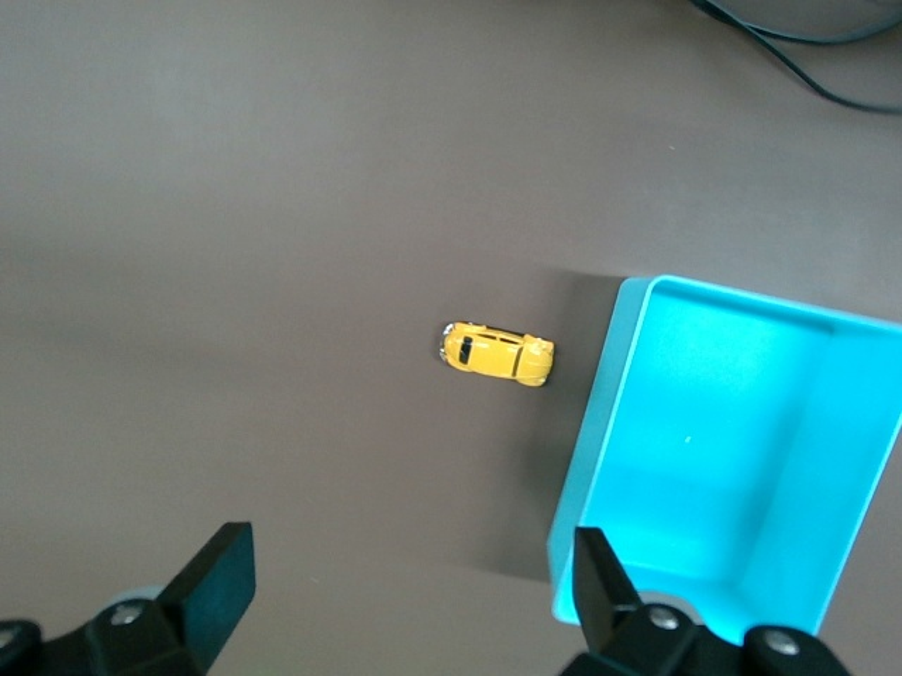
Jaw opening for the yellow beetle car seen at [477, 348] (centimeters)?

It measures about 4.4 cm.

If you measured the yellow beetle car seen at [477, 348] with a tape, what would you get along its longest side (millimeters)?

Estimated 109 mm.

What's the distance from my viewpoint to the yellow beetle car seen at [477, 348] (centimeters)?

I'd say 51.2 cm.

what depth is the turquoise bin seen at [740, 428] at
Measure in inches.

Its depth is about 22.0 in.

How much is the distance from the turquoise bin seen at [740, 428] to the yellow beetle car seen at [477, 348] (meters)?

My estimate is 0.290 m.

